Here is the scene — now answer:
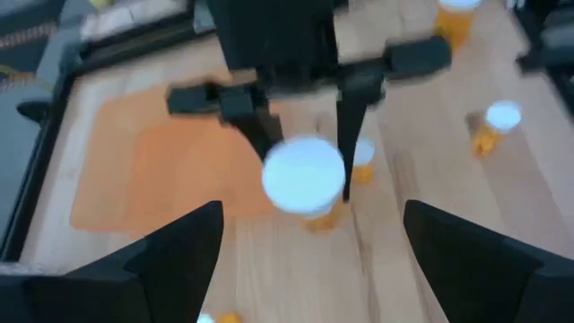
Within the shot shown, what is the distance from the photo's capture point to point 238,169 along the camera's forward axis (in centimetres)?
37.9

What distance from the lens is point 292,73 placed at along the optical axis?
17.3 centimetres

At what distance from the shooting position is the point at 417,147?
32.4 cm

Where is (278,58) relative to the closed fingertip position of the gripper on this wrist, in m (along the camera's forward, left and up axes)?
(0.048, 0.016, 0.076)

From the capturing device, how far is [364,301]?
279 mm

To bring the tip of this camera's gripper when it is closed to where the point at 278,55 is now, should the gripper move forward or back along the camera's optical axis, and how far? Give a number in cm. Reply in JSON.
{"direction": "forward", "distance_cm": 4.6}

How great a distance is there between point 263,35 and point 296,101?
25.4cm

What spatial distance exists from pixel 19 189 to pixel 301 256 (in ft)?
1.553

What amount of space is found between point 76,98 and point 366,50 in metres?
0.525

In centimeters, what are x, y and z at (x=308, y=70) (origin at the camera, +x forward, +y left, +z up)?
(17.0, -1.1, 5.5)

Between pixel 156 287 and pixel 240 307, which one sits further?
pixel 240 307

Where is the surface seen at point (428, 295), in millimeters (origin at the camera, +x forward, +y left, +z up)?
(266, -129, -122)

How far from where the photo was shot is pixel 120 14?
0.592 meters

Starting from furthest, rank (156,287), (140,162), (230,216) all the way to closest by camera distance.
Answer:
(140,162) > (230,216) > (156,287)

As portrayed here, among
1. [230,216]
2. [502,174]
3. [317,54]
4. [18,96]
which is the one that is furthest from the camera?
[18,96]

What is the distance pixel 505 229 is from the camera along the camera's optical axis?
0.885 feet

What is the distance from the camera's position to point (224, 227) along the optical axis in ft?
1.155

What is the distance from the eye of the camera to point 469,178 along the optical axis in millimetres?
296

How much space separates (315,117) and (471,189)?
193 mm

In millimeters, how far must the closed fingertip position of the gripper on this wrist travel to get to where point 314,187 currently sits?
38

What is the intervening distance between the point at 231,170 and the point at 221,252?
10.3 cm

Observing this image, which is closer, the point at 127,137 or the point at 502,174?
the point at 502,174

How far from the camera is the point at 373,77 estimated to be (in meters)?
0.172

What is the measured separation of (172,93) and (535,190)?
0.332 m

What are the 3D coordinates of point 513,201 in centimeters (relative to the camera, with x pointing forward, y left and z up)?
(27.7, -21.6, -3.6)

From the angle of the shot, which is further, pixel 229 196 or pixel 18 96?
pixel 18 96

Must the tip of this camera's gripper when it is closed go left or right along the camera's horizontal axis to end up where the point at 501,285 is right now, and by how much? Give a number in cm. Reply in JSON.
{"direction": "right", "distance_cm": 3.8}
